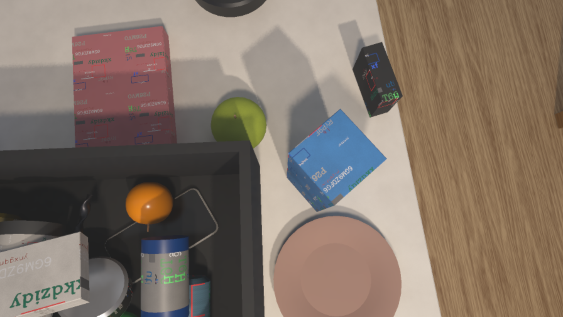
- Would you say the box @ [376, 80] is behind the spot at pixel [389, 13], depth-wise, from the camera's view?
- no
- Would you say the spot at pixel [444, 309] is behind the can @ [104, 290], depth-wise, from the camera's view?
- yes
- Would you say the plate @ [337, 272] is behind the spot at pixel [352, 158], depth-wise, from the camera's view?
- yes
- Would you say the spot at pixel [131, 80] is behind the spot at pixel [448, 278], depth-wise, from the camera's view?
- no
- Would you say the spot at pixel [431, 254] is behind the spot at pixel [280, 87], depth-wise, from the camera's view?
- yes
